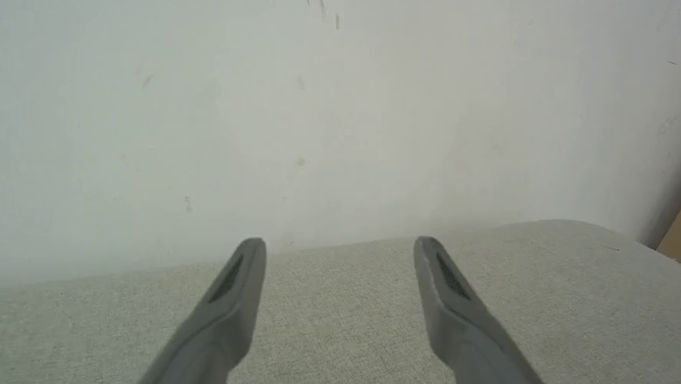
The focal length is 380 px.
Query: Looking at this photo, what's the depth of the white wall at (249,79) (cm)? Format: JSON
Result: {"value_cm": 38.6}
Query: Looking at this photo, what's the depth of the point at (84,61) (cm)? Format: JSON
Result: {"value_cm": 32.7}
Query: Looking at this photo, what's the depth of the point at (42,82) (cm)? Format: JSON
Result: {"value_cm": 32.3}
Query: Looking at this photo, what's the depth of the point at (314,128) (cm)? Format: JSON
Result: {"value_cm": 43.8}
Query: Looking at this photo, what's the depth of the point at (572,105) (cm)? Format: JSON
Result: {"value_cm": 59.7}
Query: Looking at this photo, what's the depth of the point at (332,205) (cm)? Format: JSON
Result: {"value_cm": 49.7}
